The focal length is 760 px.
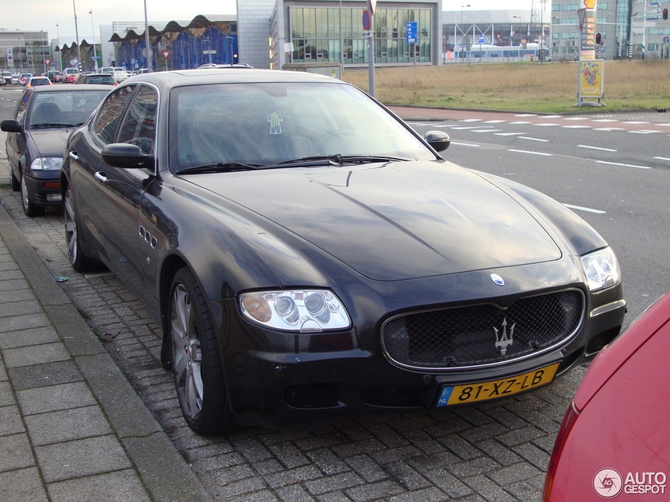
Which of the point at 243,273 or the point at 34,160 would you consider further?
the point at 34,160

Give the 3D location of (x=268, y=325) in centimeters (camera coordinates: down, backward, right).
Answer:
(28, -285, -25)

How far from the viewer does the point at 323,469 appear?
305 cm

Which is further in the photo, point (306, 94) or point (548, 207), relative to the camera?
point (306, 94)

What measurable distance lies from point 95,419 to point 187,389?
45 cm

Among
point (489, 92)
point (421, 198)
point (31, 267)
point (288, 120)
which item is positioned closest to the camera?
point (421, 198)

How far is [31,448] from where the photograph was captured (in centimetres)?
322

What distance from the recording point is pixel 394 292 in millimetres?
2879

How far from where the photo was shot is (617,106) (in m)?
25.6

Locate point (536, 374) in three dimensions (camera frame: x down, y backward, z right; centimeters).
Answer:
(49, -301, 80)

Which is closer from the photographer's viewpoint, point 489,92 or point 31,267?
point 31,267

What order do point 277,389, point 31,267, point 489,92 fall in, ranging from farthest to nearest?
point 489,92 → point 31,267 → point 277,389

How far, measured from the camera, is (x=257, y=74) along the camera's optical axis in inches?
195

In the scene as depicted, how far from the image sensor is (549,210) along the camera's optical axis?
12.4 feet

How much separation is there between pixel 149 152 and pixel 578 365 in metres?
2.58

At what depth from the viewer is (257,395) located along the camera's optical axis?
2896 millimetres

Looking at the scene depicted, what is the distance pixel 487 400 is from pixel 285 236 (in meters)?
1.05

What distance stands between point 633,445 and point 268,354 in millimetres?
1674

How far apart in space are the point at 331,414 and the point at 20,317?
9.76 ft

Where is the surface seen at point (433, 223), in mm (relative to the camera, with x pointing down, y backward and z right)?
(-124, -3359, 438)

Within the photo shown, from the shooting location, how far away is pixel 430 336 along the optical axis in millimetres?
2912

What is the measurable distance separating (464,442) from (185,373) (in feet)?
4.30

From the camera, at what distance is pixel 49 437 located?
332 cm
